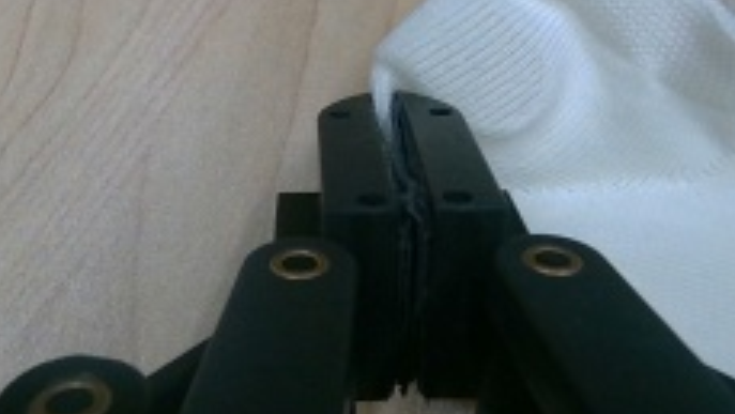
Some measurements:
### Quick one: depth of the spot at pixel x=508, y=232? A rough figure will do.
Approx. 85 mm

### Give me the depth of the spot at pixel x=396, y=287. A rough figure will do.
Approx. 82 mm

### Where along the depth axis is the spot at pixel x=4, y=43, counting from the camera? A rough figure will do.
Approx. 125 mm

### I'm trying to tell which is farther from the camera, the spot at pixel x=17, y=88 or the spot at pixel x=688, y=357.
The spot at pixel x=17, y=88

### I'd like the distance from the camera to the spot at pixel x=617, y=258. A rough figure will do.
Approx. 101 mm

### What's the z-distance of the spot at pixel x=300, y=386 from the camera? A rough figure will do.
Approx. 61 mm

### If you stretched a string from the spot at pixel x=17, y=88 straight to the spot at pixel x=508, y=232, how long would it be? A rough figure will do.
Approx. 92 mm

